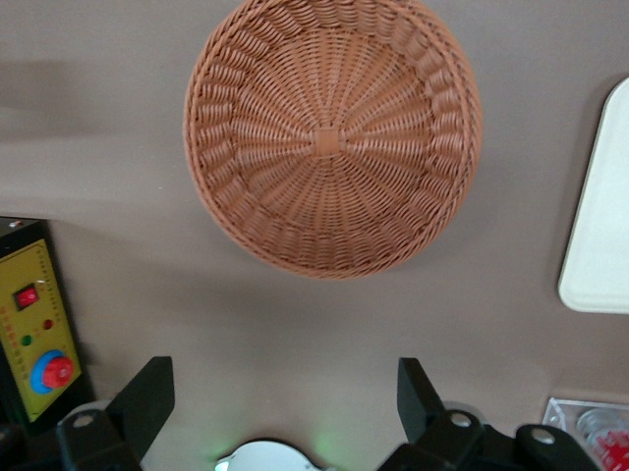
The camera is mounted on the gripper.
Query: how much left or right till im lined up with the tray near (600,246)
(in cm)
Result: Something like 33.7 centimeters to the right.
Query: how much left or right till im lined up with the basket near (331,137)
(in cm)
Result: Something like 2.9 centimeters to the right.
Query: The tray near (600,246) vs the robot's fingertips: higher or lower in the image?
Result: In the image, the tray near (600,246) appears higher than the robot's fingertips.
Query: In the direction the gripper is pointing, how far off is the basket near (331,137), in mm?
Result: Estimated 273 millimeters.
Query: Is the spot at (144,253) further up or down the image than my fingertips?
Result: In the image, the spot at (144,253) appears further up.
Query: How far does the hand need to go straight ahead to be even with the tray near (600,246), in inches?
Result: Close to 10.7 inches.
